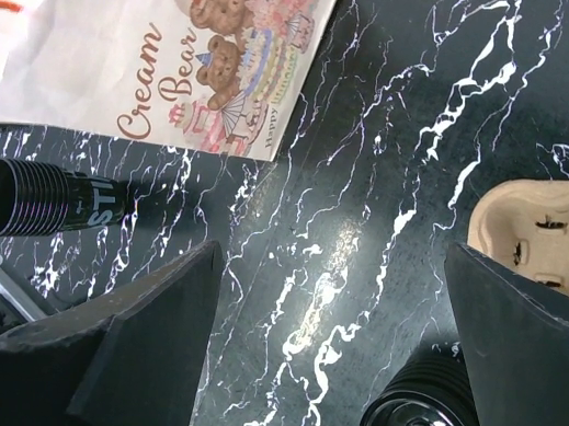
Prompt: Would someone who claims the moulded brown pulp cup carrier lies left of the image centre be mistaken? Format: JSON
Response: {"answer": "yes"}

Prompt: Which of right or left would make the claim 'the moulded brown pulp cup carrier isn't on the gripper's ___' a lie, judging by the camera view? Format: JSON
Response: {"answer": "right"}

